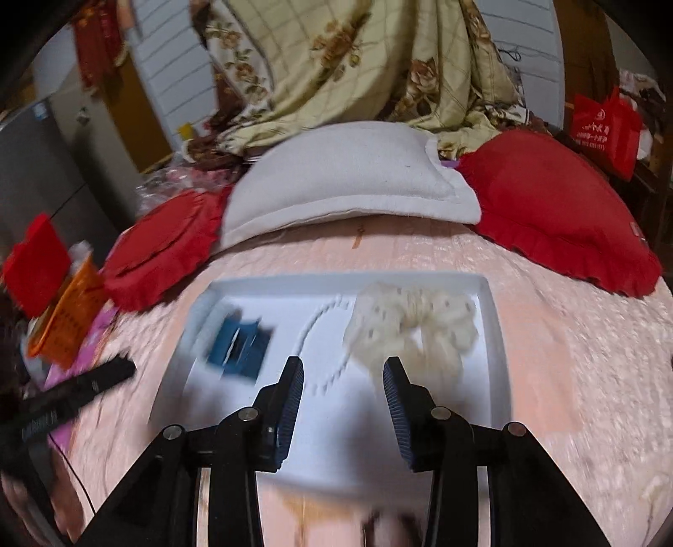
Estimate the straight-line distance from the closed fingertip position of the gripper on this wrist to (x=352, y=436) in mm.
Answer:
102

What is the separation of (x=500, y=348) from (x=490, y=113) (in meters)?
0.823

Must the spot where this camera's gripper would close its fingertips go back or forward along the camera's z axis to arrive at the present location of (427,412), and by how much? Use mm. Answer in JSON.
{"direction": "back", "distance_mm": 50}

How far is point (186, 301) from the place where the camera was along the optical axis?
0.339 m

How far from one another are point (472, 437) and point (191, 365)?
31.1 cm

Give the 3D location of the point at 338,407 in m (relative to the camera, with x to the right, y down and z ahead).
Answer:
(0.000, 0.095, 0.214)

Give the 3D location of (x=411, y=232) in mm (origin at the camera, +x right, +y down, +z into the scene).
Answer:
(99, -91, 339)

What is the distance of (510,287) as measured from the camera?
240 millimetres

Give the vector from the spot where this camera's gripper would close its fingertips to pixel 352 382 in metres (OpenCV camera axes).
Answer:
(0.011, 0.039, 0.097)

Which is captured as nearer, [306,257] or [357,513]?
[357,513]

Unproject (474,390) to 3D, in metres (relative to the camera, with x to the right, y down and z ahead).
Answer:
(0.118, 0.079, 0.193)

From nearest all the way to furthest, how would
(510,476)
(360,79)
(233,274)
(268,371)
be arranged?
(510,476) → (268,371) → (233,274) → (360,79)

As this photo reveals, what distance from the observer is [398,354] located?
7.96 inches

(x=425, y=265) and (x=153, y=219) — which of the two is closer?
(x=425, y=265)

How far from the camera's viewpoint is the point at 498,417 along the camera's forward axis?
162 millimetres

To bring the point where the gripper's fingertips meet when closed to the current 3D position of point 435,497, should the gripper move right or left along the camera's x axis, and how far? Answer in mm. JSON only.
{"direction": "right", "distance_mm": 22}

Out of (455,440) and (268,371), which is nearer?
(455,440)

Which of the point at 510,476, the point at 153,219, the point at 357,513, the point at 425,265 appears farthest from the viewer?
the point at 153,219

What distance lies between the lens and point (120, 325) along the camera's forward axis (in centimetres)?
37.1

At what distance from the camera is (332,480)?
17.3cm

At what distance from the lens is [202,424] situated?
0.224 metres

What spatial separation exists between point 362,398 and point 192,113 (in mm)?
1273

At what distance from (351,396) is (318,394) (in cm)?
3.1

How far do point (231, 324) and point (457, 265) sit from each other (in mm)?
266

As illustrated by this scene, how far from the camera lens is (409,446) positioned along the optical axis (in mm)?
67

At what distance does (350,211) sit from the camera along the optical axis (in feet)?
0.998

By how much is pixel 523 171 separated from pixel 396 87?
554 millimetres
